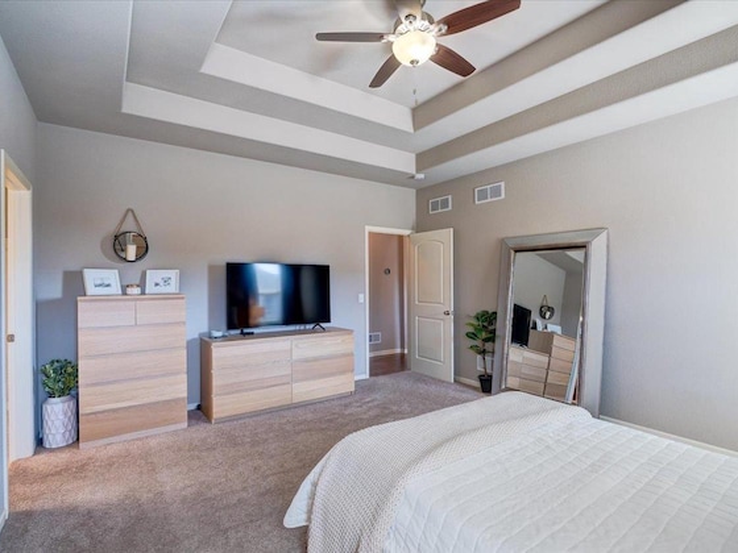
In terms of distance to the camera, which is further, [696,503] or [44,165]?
[44,165]

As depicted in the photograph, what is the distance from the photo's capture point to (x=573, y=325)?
3783 millimetres

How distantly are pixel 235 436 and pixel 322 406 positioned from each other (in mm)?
1045

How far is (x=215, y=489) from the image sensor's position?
2.38 m

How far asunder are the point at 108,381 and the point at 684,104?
16.7ft

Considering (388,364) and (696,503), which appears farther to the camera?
(388,364)

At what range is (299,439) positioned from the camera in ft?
10.4

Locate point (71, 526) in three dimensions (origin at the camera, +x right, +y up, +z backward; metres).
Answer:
(-1.65, -1.39, -1.99)

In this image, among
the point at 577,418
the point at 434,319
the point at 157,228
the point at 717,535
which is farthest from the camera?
the point at 434,319

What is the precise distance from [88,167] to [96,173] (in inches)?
2.9

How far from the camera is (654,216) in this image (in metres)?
3.38

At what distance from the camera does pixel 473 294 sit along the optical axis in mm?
4923

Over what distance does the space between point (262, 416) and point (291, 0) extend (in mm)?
3476

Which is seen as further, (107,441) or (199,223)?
(199,223)

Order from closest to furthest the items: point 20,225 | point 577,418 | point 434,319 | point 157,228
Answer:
point 577,418
point 20,225
point 157,228
point 434,319

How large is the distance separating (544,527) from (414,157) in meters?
4.35

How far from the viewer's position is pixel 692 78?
8.78 feet

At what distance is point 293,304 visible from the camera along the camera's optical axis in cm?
422

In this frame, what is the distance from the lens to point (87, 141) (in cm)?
333

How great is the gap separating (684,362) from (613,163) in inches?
71.6

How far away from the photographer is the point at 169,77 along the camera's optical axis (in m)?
2.89

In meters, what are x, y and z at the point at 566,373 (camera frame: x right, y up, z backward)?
(1.92, -0.95, -3.80)

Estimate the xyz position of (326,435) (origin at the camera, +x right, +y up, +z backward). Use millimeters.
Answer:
(-382, -1390, -3266)
